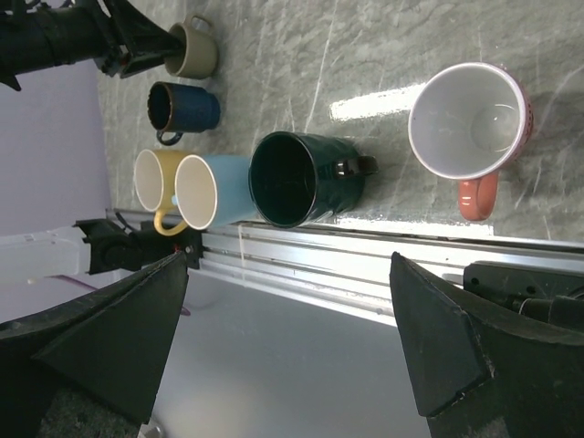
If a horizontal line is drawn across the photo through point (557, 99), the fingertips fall below it.
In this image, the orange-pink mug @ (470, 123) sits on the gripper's right.
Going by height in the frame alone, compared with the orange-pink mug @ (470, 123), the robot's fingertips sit lower.
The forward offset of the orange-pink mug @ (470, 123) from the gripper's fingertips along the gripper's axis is 15.8cm.
